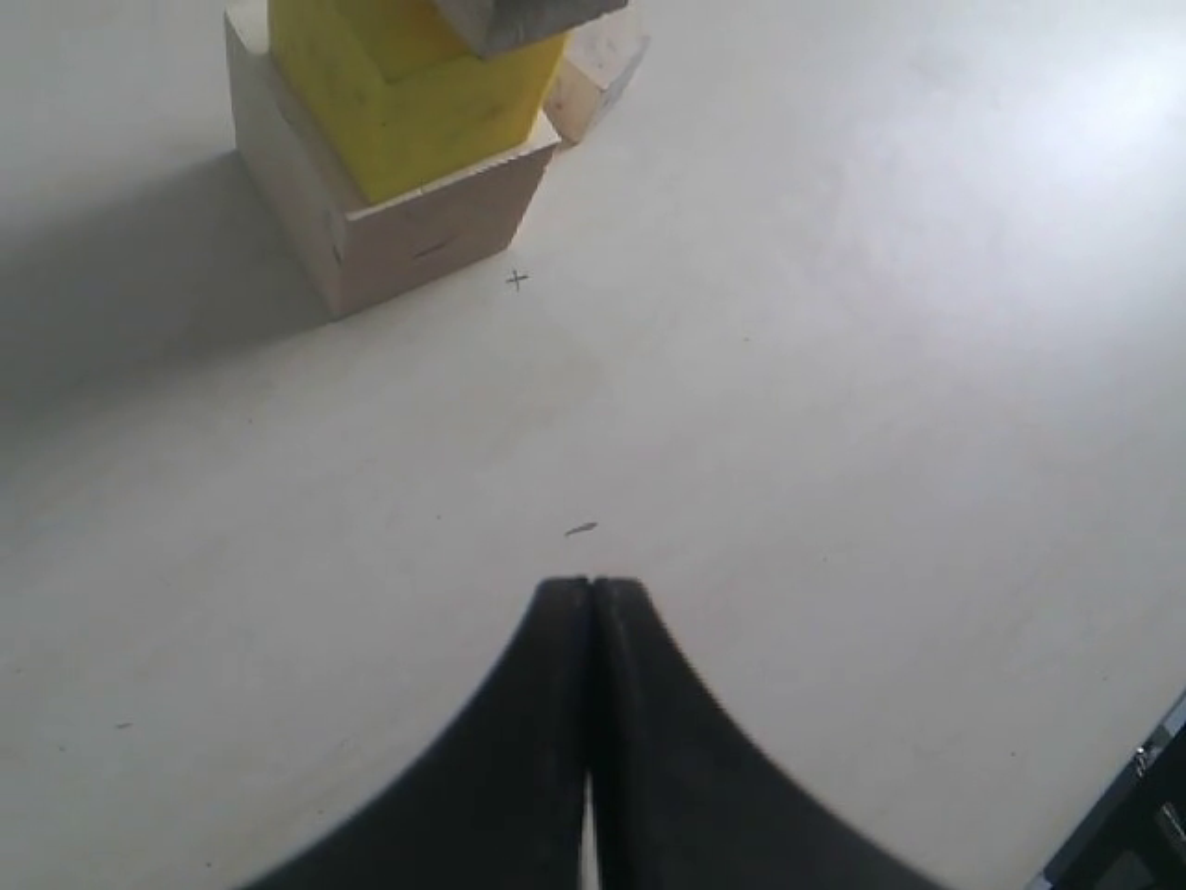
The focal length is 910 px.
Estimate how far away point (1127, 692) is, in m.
0.403
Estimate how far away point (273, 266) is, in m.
0.346
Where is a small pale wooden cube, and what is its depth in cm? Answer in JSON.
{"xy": [364, 251], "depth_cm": 30.0}
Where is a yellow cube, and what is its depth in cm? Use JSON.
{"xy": [410, 106], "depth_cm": 24.2}
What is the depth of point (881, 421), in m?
0.408
